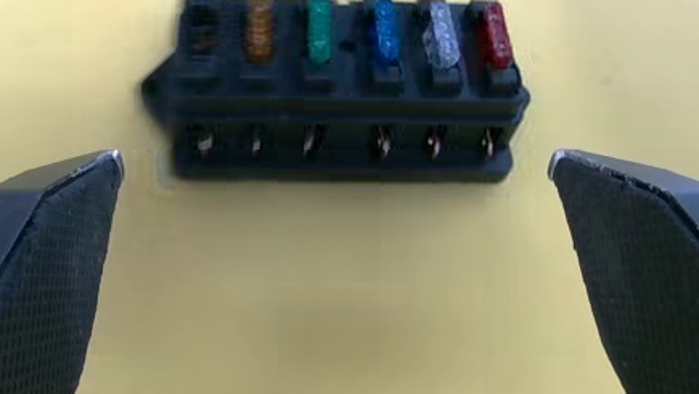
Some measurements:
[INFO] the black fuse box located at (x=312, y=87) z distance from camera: 15.8 cm
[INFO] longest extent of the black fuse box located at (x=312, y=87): 10.6 cm
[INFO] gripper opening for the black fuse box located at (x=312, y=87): 4.8 cm
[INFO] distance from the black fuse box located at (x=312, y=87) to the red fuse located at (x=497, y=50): 4.8 cm
